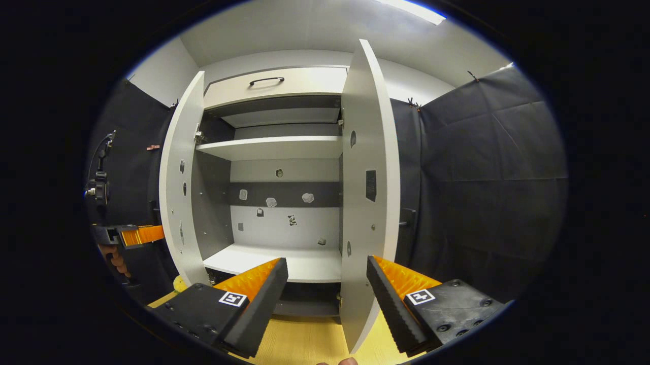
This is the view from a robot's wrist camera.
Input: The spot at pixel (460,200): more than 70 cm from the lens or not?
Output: no
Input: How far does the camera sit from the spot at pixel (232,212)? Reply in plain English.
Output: From the viewpoint of this photo, the spot at pixel (232,212) is 30.2 cm away.
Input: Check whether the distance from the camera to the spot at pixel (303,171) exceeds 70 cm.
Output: no
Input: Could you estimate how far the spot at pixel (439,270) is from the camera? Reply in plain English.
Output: From the lens, the spot at pixel (439,270) is about 37.4 cm away.
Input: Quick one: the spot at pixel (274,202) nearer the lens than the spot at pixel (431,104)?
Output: yes
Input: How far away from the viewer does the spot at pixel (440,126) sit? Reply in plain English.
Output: The distance between the lens and the spot at pixel (440,126) is 42.6 cm.
